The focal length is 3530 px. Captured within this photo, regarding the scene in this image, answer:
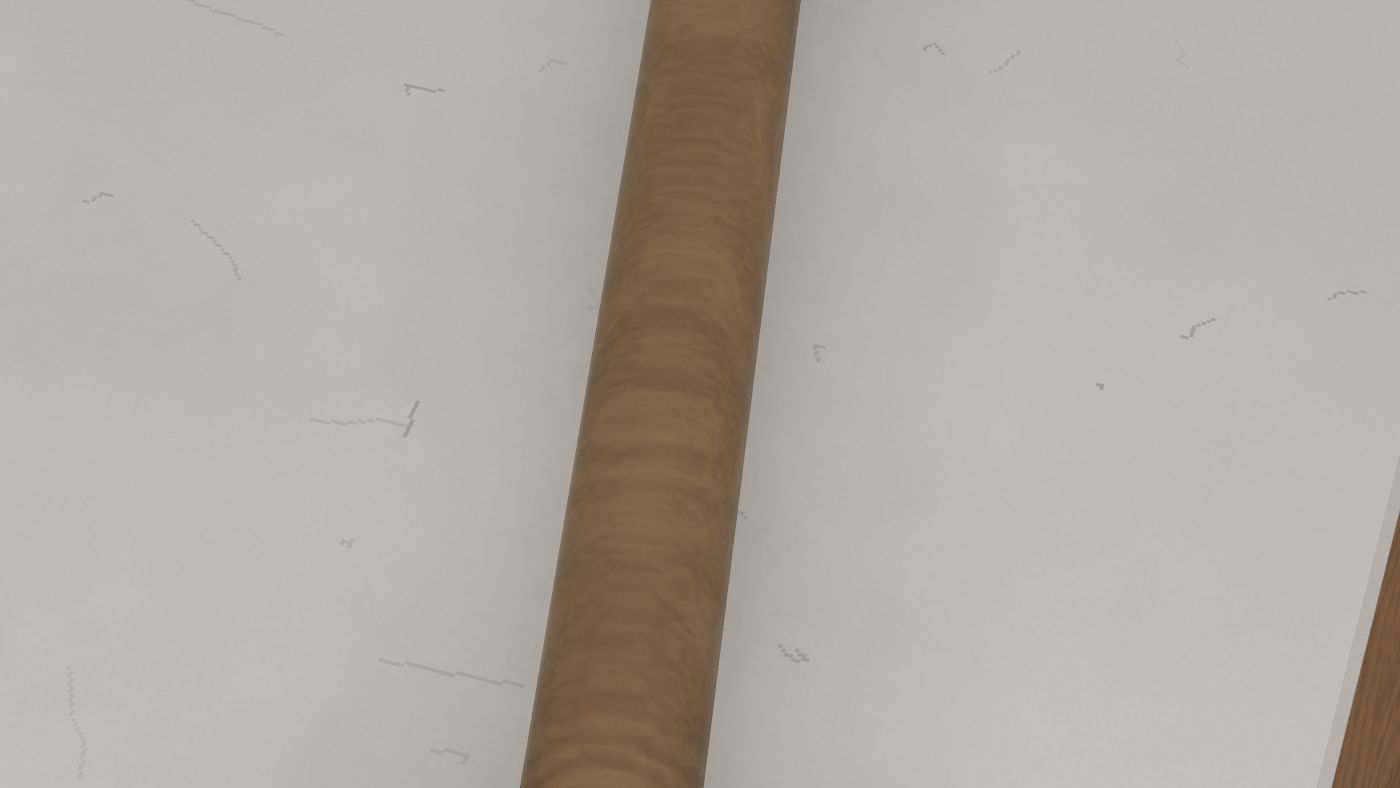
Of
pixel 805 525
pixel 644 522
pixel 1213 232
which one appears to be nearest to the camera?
pixel 644 522

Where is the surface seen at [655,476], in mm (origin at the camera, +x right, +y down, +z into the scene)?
(-6, 12, 503)

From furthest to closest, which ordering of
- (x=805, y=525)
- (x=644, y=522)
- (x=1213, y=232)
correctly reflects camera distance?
(x=1213, y=232), (x=805, y=525), (x=644, y=522)

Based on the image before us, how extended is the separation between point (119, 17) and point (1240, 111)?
0.192 m

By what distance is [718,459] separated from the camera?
20.13 inches

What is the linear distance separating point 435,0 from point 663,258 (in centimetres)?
9.9

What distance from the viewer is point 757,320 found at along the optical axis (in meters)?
0.538

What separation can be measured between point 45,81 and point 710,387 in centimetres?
14.6

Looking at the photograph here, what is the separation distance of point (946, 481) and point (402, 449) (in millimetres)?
83

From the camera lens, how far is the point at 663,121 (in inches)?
21.84

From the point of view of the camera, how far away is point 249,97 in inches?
23.33

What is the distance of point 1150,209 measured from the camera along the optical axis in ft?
1.890

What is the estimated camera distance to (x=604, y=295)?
0.538m

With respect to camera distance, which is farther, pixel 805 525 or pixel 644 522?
pixel 805 525

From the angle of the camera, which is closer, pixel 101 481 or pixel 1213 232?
pixel 101 481

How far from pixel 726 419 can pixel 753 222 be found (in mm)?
41

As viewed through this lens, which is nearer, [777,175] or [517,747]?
[517,747]

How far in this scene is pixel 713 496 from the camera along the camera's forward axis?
19.94 inches

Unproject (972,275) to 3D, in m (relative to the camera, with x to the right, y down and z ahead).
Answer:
(0.044, -0.019, 0.566)

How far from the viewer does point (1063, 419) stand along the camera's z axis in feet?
1.789

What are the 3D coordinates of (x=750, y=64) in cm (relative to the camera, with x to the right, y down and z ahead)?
(0.8, -5.3, 56.4)

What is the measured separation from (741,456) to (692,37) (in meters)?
0.081

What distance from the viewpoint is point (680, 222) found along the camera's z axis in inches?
21.16
